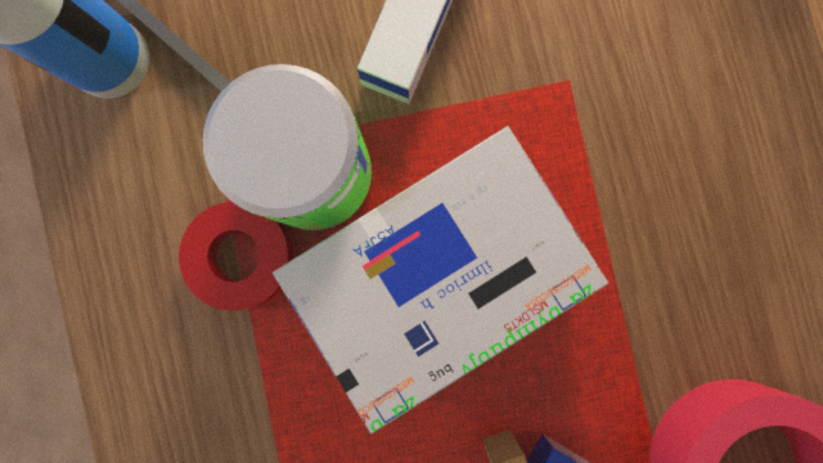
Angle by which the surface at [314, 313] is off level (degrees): 0
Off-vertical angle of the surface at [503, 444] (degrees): 0
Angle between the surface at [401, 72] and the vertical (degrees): 90
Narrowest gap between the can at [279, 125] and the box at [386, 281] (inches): 0.5
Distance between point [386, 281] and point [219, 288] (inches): 4.9
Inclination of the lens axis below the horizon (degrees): 87
